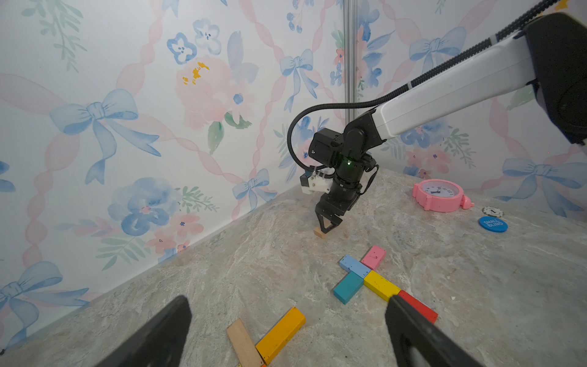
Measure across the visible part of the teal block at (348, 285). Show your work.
True size ≈ 6.2 cm
Edges: (338, 298), (359, 275)
Apparent size = √((359 − 338)² + (298 − 275)²) = 31 px
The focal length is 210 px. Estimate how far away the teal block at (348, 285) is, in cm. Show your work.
Distance = focal length × true size / apparent size = 210 × 6.2 / 31 = 42.0 cm
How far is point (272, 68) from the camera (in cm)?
64.6
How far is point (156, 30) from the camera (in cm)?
45.7
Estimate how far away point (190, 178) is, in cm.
57.8
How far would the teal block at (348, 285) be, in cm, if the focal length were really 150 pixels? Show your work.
Distance = focal length × true size / apparent size = 150 × 6.2 / 31 = 30.0 cm
